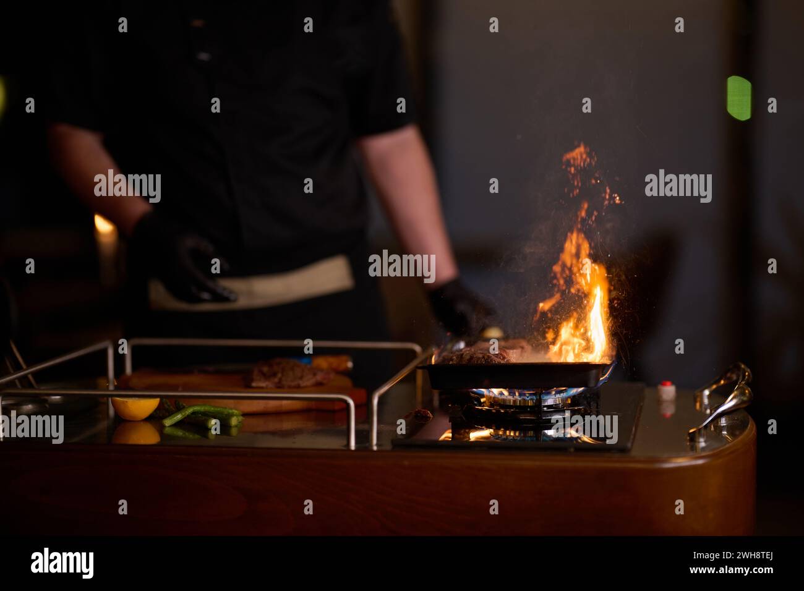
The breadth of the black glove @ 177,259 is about 11 cm.
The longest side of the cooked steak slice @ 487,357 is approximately 13 cm.
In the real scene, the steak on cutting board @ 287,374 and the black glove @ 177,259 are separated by 54 cm, point to point.
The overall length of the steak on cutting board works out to 14 cm.
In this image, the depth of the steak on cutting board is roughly 213 cm.
